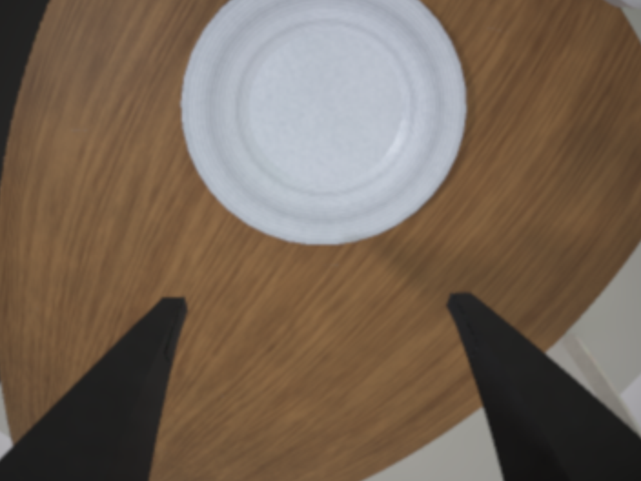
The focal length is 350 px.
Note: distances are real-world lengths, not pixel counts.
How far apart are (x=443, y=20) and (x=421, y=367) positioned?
0.868ft

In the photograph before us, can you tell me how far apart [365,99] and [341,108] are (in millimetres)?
13

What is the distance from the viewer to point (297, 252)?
8.58 inches

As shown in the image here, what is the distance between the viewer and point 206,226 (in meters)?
0.20

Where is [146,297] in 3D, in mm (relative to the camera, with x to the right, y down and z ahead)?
(-122, 44, 229)

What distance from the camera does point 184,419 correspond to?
31.7cm

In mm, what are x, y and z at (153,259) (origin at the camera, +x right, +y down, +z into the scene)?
(-108, 14, 213)

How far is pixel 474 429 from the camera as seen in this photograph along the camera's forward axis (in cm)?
230.3

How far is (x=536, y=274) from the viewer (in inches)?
9.88

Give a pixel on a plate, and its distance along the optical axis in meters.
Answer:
(323, 104), 0.169 meters

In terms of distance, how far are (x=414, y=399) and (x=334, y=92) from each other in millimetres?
291

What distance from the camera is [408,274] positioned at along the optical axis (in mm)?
235

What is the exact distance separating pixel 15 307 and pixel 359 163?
1.035 ft

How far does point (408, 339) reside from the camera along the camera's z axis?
27.0 centimetres

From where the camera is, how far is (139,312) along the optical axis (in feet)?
0.78
